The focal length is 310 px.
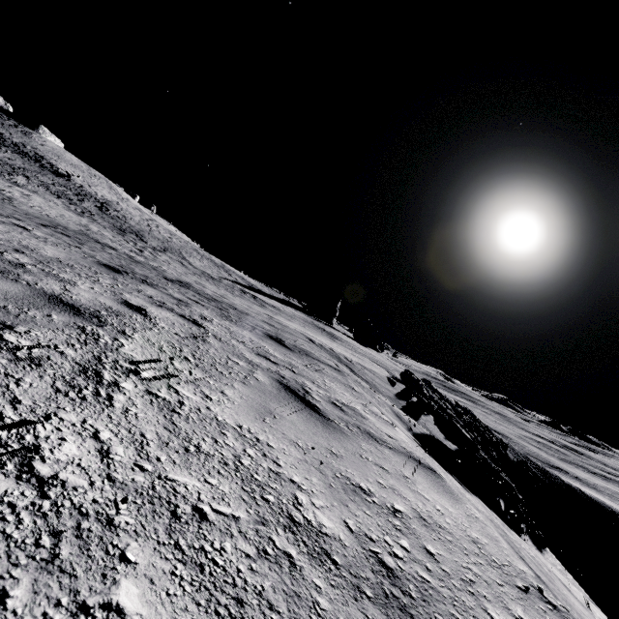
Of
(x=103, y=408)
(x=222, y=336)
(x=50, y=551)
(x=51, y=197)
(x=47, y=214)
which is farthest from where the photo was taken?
(x=51, y=197)

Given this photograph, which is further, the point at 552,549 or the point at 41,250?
the point at 552,549

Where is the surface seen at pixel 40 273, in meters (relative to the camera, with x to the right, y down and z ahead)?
(-3.06, -0.41, 3.51)

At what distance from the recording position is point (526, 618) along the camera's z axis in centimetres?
174

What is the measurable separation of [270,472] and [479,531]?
1.97 meters

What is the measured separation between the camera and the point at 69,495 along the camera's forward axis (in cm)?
102

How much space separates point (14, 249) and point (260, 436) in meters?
4.52

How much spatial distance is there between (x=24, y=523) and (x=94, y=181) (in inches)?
2709

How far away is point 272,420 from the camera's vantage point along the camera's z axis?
266 centimetres

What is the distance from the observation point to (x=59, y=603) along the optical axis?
0.75m

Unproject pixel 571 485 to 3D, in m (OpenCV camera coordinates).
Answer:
(35.74, 23.98, 42.28)

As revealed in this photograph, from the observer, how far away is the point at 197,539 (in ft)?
3.73

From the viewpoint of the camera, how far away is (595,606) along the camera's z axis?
20.0 ft

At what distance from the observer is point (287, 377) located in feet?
14.3

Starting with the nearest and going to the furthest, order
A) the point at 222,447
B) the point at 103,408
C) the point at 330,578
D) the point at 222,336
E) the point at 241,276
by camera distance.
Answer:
the point at 330,578, the point at 103,408, the point at 222,447, the point at 222,336, the point at 241,276

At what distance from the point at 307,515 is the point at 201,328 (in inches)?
140

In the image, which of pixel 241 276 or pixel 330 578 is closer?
pixel 330 578

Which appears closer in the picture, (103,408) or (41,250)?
(103,408)

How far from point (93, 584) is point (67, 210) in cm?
3168

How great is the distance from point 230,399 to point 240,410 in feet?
0.53

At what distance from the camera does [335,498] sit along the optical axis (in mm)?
1964

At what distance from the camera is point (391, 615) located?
1.30 meters

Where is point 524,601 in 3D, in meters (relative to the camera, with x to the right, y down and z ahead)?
(1.32, 1.79, 1.90)
